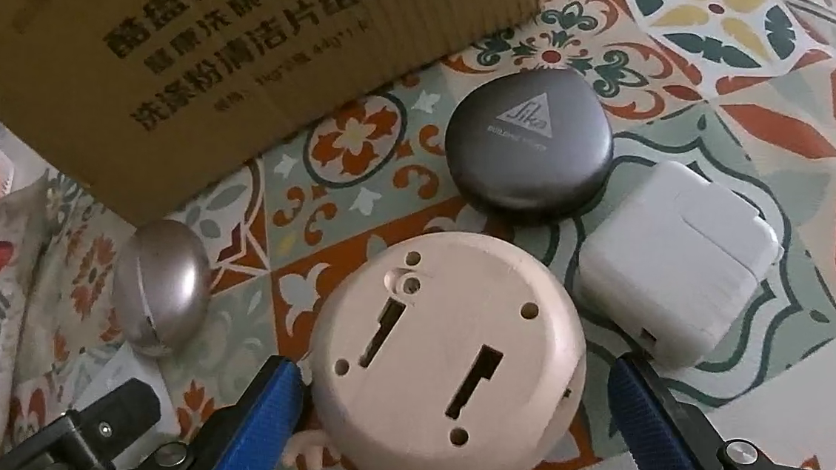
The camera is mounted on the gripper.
(1) Is the list [the round beige toy, the white charger block @ column 676, row 276] already sorted by image x from largest to smallest, with x growing rightward?
A. no B. yes
Solution: A
(2) In a mirror-image copy of the picture, is the white charger block @ column 676, row 276 farther left than the round beige toy?
A. yes B. no
Solution: A
